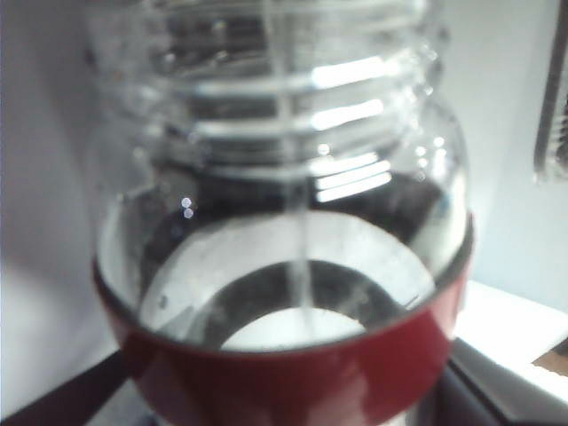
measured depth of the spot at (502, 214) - 23.9 cm.
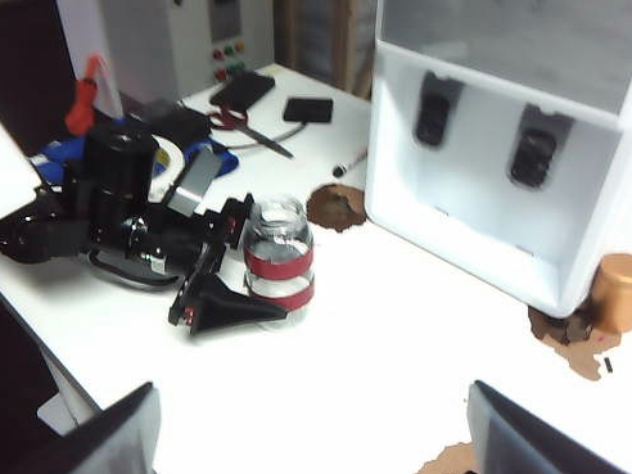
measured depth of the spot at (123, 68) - 226.8 cm.
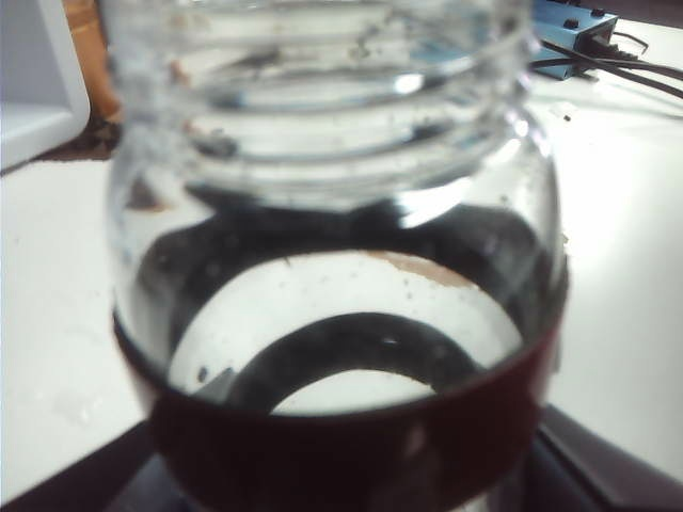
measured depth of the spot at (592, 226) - 25.7 cm.
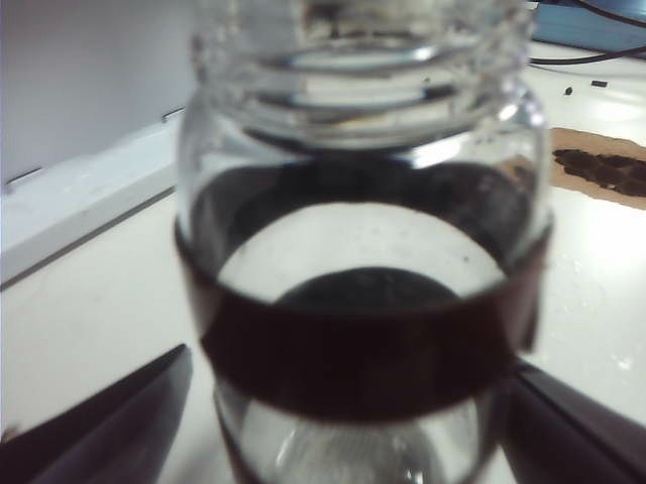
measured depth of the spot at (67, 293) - 22.6 cm.
